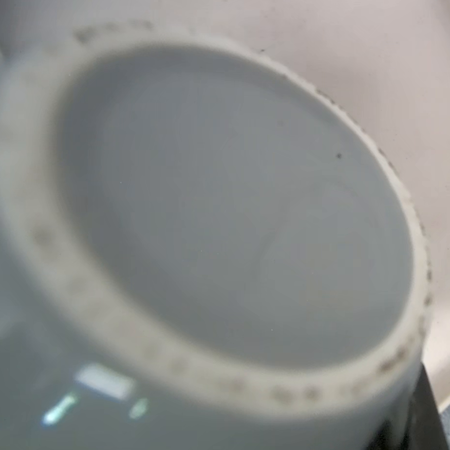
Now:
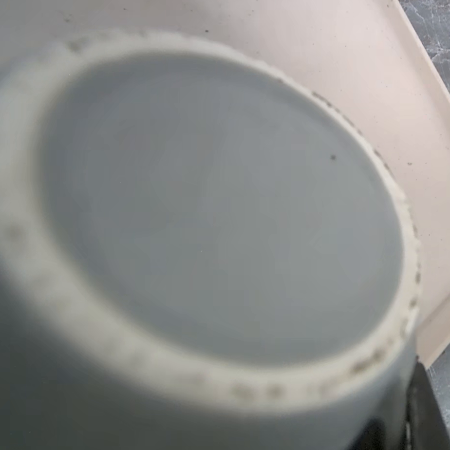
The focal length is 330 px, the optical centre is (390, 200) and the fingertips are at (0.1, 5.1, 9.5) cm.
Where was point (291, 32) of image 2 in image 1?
[339, 37]
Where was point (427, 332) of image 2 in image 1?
out of view
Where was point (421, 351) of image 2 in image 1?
out of view
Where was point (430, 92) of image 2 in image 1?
out of view
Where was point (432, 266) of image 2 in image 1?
out of view
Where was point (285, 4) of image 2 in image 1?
[334, 7]
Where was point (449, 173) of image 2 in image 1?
out of view
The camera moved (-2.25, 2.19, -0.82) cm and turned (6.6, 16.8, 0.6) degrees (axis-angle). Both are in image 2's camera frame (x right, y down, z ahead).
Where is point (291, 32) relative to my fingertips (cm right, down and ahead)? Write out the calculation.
Same point in image 1: (339, 37)
Lens distortion: small
With the camera's turn undone = (339, 37) rotated by (-6.6, -16.8, -0.6) degrees = (236, 71)
Disparity in x = 236 − 291 = -55 px
Pixels from centre = 236 − 390 = -154 px
Depth = (focal length × move right − pixels from centre × move ahead) ÷ disparity = (330 × (-2.25) − (-154) × (-0.82)) ÷ (-55) = (-742.5 − 126.28) ÷ (-55) = -868.78 ÷ (-55) = 15.8 cm
Right of the camera ≈ -4.8 cm
Down from the camera ≈ -7.5 cm
From the fingertips = (right, down, depth) − fingertips = (-4.8, -7.5, 15.8) − (0.1, 5.1, 9.5) = (-4.9, -12.6, 6.3) cm
Between the fingers? no
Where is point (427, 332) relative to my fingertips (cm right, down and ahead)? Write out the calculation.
Same point in image 1: out of view, so can't triangulate
Depth ≈ 16.4 cm
Right of the camera ≈ 1.8 cm
Down from the camera ≈ 6.1 cm
From the fingertips = (right, down, depth) − fingertips = (1.8, 6.1, 16.4) − (0.1, 5.1, 9.5) = (1.7, 1.0, 6.9) cm
Between the fingers? no
